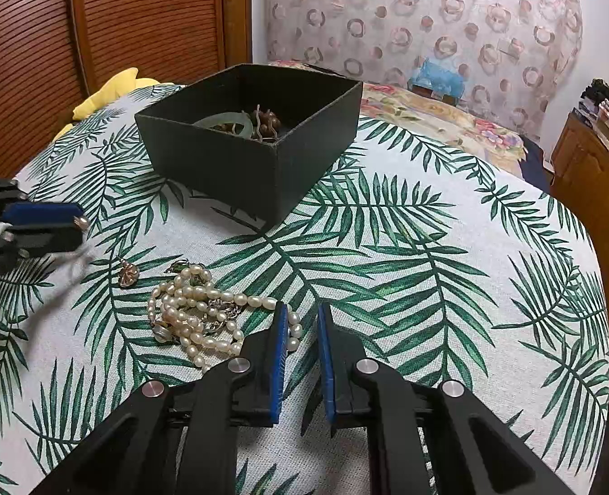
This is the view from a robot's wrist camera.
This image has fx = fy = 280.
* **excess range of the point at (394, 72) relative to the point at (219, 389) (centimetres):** 155.0
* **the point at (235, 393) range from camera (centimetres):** 7.0
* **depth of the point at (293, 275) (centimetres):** 14.7
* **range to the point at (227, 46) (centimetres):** 110.6
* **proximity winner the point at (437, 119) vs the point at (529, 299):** point at (529, 299)
